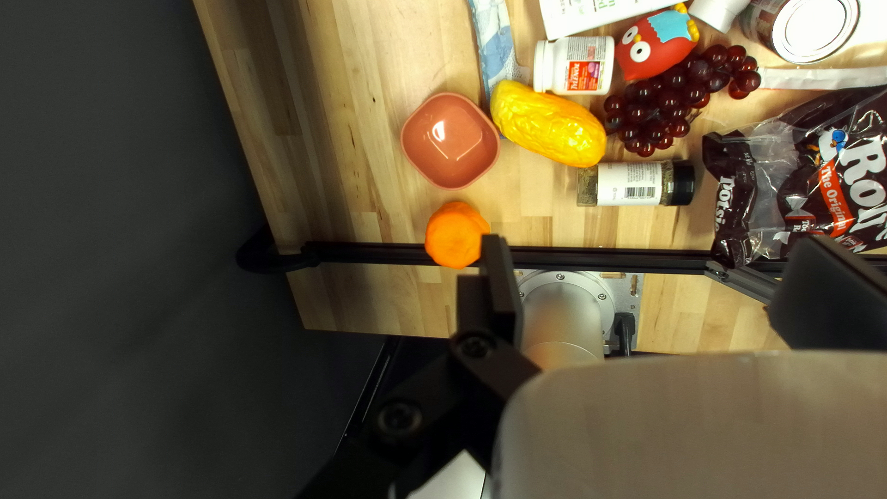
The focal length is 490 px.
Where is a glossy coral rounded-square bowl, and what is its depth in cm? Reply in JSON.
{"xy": [452, 138], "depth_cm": 51.8}
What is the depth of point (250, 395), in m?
0.666
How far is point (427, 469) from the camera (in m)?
0.097
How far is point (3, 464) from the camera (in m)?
0.382
